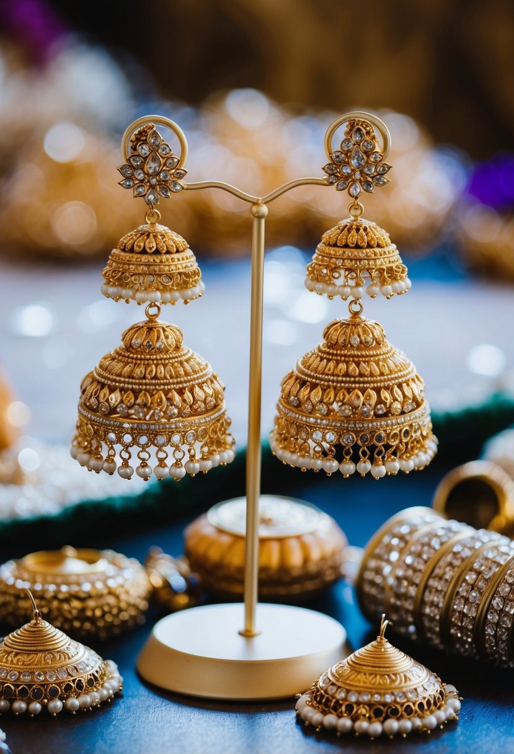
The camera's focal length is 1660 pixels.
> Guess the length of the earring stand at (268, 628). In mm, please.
145
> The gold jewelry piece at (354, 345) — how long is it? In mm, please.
83
